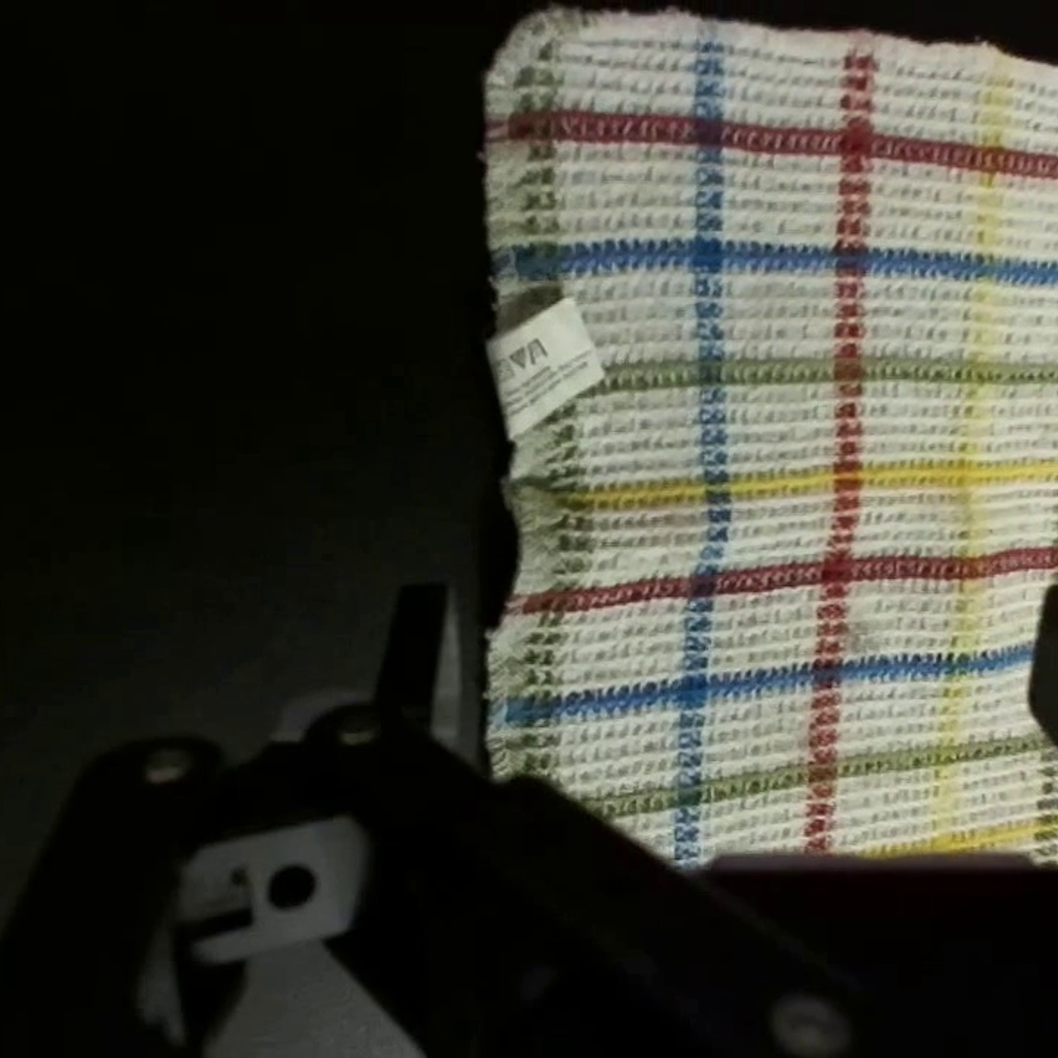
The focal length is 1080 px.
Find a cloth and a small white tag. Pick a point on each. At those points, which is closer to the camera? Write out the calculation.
Cloth: pixel (933, 262), depth: about 29.0 cm
Small white tag: pixel (548, 369), depth: about 25.0 cm
Comparison: 25.0 < 29.0
Closer: small white tag
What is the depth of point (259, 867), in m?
0.11
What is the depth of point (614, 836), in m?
0.09
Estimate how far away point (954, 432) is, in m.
0.30
